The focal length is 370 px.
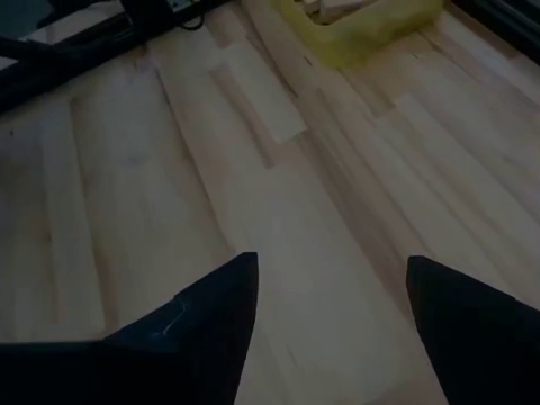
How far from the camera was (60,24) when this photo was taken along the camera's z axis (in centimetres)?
67.3

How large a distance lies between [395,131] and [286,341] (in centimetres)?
24.1

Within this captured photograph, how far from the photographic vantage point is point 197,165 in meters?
0.433

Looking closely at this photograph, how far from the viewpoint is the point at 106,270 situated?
0.395 metres

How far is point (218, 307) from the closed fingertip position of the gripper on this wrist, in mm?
47

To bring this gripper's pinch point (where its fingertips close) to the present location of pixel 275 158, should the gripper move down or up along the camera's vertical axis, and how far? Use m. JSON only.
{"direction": "up", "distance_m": 0.068}

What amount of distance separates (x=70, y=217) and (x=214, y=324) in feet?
1.429

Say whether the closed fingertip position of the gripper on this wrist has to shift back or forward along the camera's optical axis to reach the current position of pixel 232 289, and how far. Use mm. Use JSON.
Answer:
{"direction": "back", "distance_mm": 27}

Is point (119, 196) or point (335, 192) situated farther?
point (119, 196)

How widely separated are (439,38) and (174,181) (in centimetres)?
36.2

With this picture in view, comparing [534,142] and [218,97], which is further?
[218,97]

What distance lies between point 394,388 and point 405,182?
0.606 ft

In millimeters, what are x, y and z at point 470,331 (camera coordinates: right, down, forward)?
(41, 26, 71)

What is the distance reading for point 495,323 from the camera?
6.3cm

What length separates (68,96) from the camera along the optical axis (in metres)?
0.567

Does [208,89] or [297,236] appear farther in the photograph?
[208,89]

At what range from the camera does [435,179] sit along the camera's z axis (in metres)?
0.344

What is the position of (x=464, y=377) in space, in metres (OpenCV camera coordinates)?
(0.041, 0.037, 0.074)

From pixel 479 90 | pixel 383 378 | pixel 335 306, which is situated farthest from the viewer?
pixel 479 90

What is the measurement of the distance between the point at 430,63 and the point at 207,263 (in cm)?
33.9

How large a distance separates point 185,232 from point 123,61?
334 millimetres

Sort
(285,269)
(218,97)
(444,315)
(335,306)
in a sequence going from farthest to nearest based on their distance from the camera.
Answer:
(218,97) > (285,269) > (335,306) > (444,315)

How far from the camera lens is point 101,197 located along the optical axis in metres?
0.448

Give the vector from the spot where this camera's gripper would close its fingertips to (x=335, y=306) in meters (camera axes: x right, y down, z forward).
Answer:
(0.037, 0.071, 0.205)

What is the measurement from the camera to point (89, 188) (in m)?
0.461

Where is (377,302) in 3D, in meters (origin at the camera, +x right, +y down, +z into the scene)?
(0.092, 0.085, 0.305)

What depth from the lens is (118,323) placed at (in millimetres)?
361
